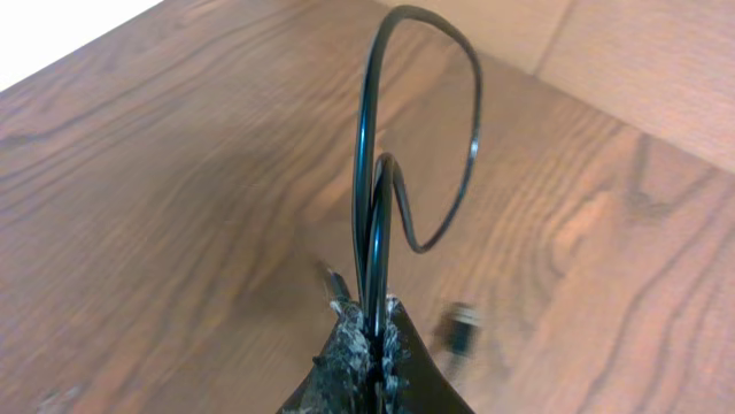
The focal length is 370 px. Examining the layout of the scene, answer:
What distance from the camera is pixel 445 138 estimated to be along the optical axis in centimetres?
34.9

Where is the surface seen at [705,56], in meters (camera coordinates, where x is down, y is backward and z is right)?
(-0.122, -0.303, 0.280)

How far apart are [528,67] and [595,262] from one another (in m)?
0.220

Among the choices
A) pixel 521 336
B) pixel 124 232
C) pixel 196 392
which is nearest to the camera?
pixel 196 392

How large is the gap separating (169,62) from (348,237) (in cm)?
27.7

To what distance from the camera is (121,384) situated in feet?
0.800

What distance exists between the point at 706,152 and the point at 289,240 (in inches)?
15.15

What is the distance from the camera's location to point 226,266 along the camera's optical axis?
0.285m

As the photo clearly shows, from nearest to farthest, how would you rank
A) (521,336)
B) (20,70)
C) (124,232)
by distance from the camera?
1. (521,336)
2. (124,232)
3. (20,70)

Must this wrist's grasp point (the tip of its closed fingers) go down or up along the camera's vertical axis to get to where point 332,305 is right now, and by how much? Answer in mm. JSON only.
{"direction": "down", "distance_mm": 38}

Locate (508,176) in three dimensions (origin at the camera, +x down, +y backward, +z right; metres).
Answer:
(-0.026, -0.329, 0.127)

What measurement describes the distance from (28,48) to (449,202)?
17.23 inches

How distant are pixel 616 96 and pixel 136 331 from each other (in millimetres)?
460

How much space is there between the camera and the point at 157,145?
339 mm

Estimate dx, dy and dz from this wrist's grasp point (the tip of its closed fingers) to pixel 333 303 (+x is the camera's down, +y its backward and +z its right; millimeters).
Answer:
(36, -177, -22)

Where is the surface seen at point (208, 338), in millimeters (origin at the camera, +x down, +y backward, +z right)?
(93, -259, -109)

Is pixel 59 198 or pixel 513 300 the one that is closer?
pixel 513 300

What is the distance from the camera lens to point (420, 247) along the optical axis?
0.295 metres

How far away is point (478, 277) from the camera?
11.17 inches

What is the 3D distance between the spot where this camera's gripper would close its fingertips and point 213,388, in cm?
19.9

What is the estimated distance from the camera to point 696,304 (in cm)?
27.6

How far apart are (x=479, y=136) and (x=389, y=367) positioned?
31.8cm

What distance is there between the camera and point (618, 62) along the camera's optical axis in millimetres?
346

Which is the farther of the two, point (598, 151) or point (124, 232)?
point (598, 151)

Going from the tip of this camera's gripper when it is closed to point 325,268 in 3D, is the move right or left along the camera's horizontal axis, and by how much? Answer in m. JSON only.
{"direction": "left", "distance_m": 0.029}

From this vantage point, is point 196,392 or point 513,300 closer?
point 196,392

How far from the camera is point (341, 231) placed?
30.1 cm
